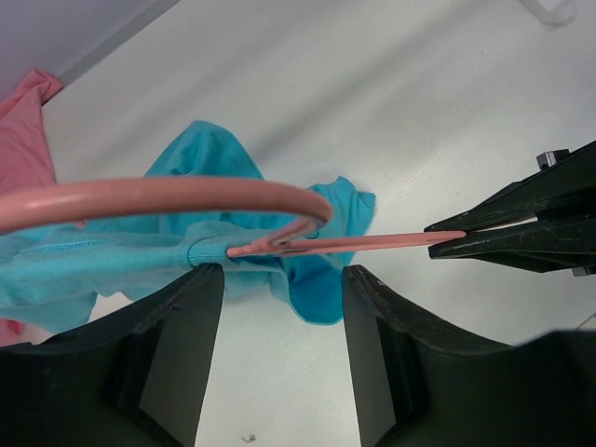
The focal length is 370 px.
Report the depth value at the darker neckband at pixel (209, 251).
Roughly 15.3 centimetres.
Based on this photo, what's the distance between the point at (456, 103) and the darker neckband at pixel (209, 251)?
Roughly 46.1 centimetres.
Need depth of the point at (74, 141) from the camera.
Roughly 52.8 centimetres.
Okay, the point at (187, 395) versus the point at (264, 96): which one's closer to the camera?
The point at (187, 395).
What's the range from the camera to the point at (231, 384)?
Roughly 47.6 centimetres.
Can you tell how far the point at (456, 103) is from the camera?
Roughly 49.1 centimetres.
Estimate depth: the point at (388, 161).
Roughly 49.0 centimetres.
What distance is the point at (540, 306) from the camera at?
Roughly 45.7 centimetres.
